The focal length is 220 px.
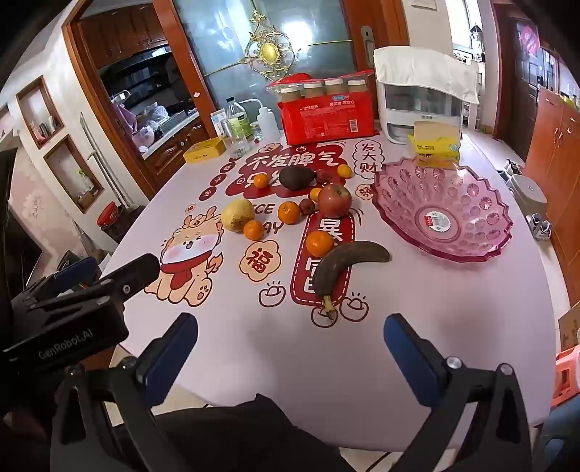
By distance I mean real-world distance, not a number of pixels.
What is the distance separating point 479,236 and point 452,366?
35.4 cm

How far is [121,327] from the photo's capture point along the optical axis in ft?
0.246

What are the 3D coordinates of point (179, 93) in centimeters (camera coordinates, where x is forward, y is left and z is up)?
(182.7, 127.5, 179.4)

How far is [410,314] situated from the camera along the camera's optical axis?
0.275m

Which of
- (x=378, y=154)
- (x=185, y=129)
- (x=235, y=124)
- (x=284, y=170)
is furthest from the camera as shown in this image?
(x=185, y=129)

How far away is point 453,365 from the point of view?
6.3 centimetres

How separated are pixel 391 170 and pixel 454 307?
277 mm

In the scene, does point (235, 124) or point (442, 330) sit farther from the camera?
point (235, 124)

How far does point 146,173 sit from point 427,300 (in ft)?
5.471

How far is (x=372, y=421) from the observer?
0.201 m

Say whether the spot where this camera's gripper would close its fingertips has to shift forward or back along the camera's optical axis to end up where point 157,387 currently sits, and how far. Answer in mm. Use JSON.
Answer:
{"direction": "back", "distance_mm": 64}

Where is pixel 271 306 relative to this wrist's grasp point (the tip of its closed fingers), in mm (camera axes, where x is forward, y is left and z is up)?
(210, 31, -53)

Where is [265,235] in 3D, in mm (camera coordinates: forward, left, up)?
(439, 49, 29)

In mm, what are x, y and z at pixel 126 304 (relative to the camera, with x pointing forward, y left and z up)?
(419, 398, -132)

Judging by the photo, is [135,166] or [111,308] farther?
[135,166]

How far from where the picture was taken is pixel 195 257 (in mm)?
451

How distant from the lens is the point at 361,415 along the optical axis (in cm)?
21.1

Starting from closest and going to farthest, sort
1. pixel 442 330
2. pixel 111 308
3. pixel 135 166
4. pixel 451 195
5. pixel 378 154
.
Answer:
pixel 111 308 < pixel 442 330 < pixel 451 195 < pixel 378 154 < pixel 135 166

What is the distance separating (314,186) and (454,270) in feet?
1.153

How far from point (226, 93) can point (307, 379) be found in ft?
3.235

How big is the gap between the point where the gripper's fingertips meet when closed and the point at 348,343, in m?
0.189

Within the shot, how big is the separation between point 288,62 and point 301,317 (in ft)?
2.670

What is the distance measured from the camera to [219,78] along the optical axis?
66.9 cm

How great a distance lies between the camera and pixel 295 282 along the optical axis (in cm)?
35.7

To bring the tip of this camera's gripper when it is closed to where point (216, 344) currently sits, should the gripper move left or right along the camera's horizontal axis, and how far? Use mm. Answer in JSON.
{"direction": "left", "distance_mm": 119}

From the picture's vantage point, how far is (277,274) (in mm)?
374

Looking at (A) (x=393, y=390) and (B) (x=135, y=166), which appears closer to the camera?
(A) (x=393, y=390)
